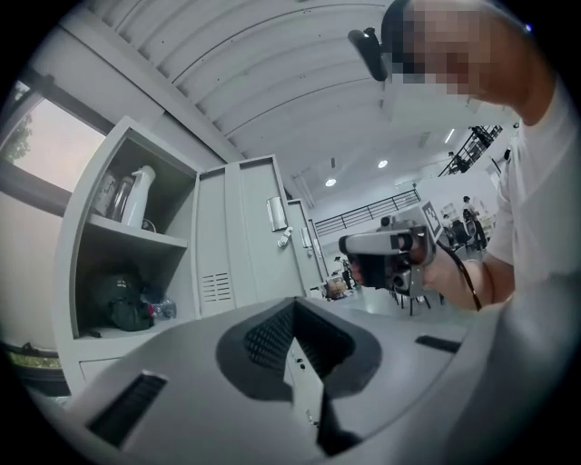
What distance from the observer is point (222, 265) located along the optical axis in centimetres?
28.8

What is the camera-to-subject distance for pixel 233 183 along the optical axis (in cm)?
35.9

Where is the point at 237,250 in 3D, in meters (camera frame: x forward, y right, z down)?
(0.297, -0.123, 0.041)

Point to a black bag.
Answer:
[123, 304]

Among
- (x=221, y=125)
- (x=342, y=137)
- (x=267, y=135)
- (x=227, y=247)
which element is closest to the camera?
(x=227, y=247)

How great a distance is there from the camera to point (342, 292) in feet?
14.559

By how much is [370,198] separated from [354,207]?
96.1 cm

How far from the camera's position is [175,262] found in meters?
0.334

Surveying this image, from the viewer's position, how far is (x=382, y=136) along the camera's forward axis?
142.5cm

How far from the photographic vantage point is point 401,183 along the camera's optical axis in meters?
5.883

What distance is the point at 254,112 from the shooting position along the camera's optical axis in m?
1.030

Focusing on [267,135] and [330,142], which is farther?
[330,142]

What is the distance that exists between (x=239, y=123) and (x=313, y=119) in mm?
775

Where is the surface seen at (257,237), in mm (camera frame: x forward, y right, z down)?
(317, -81, 13)

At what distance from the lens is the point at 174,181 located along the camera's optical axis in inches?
13.85

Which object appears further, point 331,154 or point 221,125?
point 331,154

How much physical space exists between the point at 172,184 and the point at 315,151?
1.536 m

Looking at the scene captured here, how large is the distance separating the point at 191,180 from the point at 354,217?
6.725 meters

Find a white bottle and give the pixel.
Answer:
(136,194)
